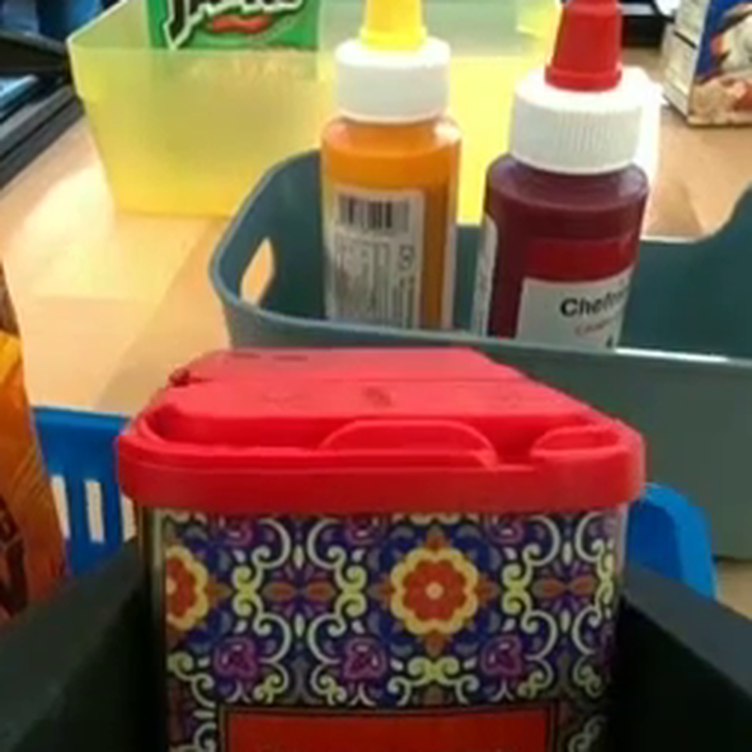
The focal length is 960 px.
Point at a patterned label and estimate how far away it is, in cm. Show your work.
Location: (383, 638)
Endpoints: (168, 723), (600, 720)
Span in pixels = √((600 − 168)² + (723 − 720)²) = 432 px
Real span ≈ 3.8 cm
Depth = focal length × real span ÷ span in pixels = 960 × 3.8 ÷ 432 = 8.4 cm
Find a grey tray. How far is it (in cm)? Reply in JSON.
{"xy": [744, 380], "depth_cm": 17.9}
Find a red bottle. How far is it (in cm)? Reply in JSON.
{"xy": [566, 190], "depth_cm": 19.8}
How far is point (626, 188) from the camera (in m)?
0.200
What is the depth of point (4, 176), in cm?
41.8
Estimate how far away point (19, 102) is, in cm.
45.8
